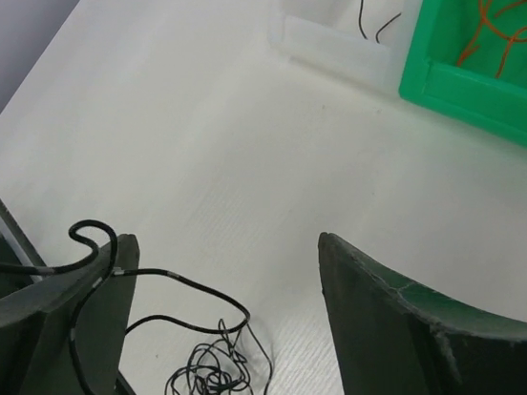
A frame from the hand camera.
[request] What's the sideways correction so the jaws line up with the white bin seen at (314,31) (cm)? A rough figure will do.
[reply] Taken left-right from the claw, the white bin is located 6 cm to the right.
[request] Along the gripper's forward direction, how far do the fingertips have left to the white bin (cm)? A rough figure will do.
[reply] The white bin lies ahead of the gripper tips, along the gripper axis, by 20 cm.
